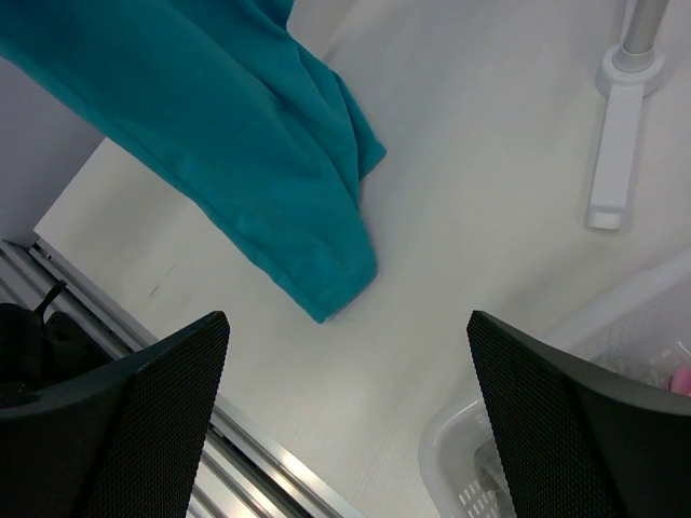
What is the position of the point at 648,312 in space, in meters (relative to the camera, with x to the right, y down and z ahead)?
(0.207, 0.034, 0.290)

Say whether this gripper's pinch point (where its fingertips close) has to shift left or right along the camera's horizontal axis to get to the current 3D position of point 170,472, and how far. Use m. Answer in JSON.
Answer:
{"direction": "left", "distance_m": 0.042}

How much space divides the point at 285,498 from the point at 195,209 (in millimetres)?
367

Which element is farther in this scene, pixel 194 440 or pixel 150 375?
pixel 194 440

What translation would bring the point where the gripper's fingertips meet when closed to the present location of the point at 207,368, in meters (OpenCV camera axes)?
(-0.042, 0.013, -0.021)

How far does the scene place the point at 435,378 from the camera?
397mm

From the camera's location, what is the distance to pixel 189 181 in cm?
31.5

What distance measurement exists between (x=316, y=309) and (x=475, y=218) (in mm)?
189

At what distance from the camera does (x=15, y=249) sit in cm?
65.3

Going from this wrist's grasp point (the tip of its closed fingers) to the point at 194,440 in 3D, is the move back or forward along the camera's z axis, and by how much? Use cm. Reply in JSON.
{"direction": "back", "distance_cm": 3.1}

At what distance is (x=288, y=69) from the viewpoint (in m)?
0.387

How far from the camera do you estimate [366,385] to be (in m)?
0.414

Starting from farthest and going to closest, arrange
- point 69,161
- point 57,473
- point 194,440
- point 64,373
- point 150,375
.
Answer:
point 69,161
point 64,373
point 194,440
point 150,375
point 57,473

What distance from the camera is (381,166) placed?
49.7 cm

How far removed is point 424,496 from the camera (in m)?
0.365

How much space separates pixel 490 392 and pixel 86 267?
2.033 feet

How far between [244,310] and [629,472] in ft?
1.489

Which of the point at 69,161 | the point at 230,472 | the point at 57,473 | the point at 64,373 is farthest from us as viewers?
the point at 69,161

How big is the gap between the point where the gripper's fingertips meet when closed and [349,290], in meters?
0.280

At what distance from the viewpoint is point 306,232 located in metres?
0.395

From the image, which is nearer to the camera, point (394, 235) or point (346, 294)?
point (346, 294)

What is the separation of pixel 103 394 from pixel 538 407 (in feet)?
0.292

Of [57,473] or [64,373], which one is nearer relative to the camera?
[57,473]

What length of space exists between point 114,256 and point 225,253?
178 millimetres

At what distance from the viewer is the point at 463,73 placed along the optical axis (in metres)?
0.509

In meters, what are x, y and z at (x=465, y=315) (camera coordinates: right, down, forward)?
(0.112, 0.050, 0.408)

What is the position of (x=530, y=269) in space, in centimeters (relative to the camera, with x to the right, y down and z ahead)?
(17.3, 0.5, 40.5)
